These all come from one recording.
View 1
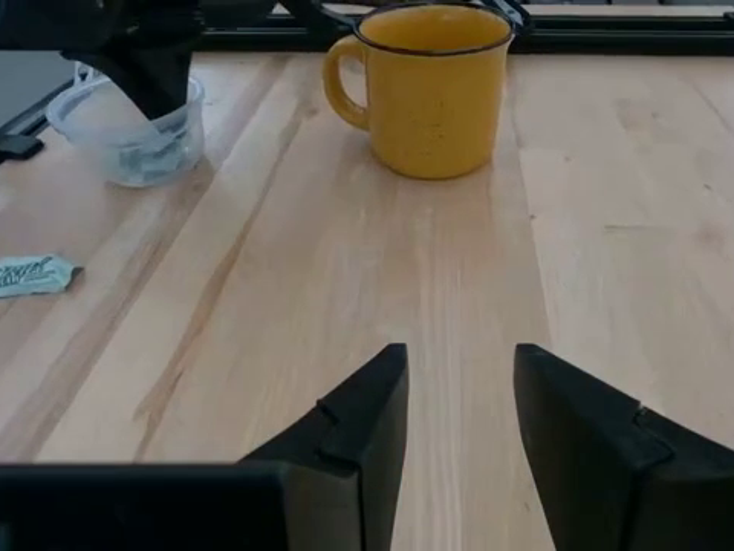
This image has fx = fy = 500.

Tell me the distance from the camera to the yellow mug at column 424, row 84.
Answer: 313 mm
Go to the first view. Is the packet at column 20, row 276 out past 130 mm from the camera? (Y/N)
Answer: Y
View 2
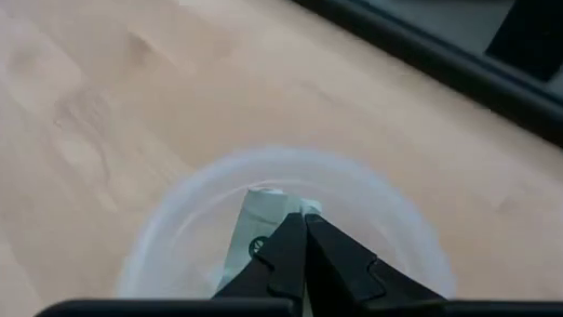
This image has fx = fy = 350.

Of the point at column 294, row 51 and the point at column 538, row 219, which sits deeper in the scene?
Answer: the point at column 294, row 51
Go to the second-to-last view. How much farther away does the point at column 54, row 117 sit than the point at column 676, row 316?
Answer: 100 mm
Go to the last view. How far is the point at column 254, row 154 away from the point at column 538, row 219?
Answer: 154 mm
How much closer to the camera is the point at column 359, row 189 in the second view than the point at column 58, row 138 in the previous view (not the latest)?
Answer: 316 mm
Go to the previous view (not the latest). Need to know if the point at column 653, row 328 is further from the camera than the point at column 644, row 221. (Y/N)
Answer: N
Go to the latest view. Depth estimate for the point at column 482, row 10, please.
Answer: 1649 mm
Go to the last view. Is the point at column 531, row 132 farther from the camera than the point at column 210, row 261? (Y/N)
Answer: Y
